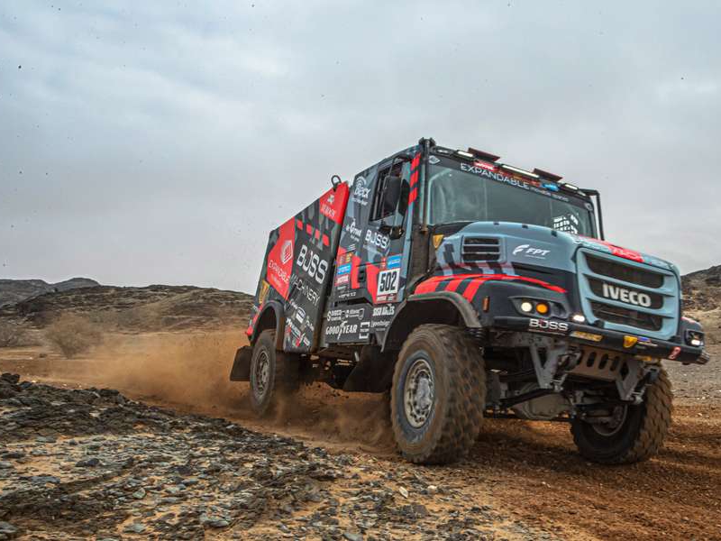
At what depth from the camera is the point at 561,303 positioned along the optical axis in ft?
16.4

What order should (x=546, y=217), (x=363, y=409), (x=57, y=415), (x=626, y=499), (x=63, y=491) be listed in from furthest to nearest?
(x=363, y=409) → (x=546, y=217) → (x=57, y=415) → (x=626, y=499) → (x=63, y=491)

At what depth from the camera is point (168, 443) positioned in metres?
5.31

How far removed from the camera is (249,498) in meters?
3.72

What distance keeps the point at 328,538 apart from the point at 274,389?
603 cm

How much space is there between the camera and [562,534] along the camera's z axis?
3595 mm

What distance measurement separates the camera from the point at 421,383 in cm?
555

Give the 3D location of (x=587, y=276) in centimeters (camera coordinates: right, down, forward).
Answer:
(189, 5, 518)

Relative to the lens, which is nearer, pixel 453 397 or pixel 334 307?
pixel 453 397

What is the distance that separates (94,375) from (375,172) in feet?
35.3

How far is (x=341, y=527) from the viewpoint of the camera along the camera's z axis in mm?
3444

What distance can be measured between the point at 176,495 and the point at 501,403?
304cm

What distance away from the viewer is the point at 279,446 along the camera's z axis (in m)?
5.52

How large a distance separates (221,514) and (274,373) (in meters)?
5.76

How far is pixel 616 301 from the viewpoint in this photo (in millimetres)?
5258

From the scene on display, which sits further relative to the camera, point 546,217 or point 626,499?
point 546,217

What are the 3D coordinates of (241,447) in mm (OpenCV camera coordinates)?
(-1018, 1510, 5312)

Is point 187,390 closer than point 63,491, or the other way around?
point 63,491

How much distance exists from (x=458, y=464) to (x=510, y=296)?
1.55 m

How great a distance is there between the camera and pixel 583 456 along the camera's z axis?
6.61 m

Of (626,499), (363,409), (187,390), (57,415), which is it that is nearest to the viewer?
(626,499)

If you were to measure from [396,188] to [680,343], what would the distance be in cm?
306

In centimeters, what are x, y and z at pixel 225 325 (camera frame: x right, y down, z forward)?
(-802, 324, 3709)
